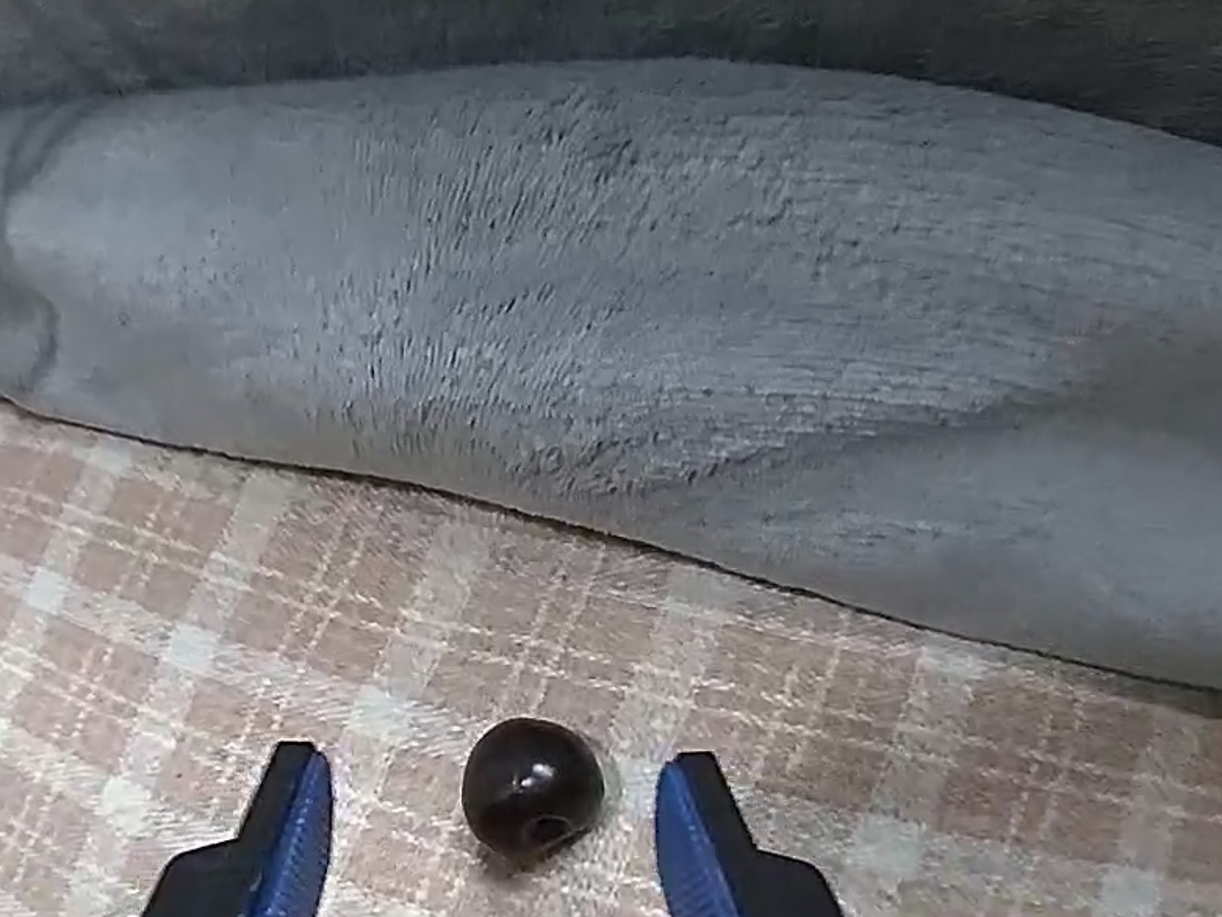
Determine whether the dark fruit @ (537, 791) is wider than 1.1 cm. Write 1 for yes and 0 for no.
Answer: 1
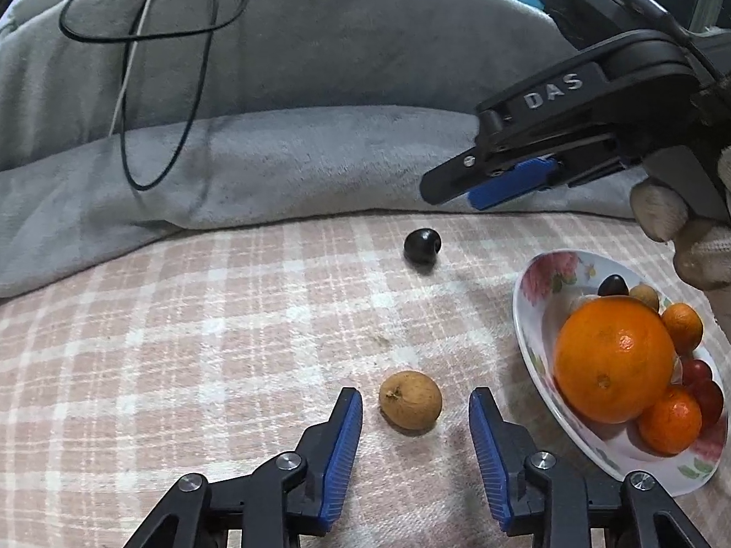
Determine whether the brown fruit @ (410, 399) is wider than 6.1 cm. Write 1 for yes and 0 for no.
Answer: 0
